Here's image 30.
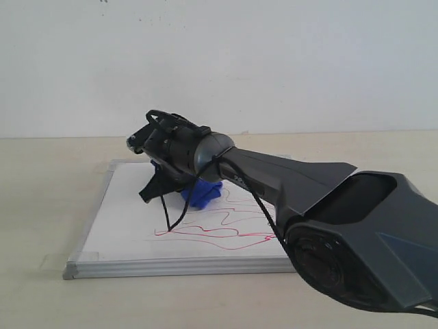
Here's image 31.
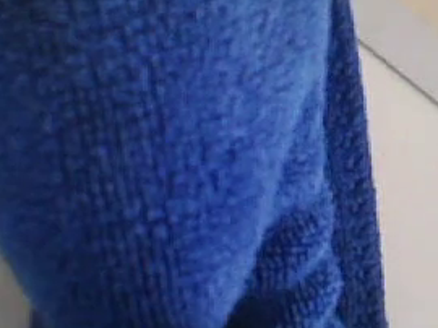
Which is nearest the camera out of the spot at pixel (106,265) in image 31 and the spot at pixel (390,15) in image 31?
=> spot at pixel (106,265) in image 31
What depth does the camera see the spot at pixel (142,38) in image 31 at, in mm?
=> 78
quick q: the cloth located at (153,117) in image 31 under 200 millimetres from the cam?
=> yes
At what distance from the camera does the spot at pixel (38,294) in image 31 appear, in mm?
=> 86
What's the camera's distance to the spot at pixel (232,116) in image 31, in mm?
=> 86
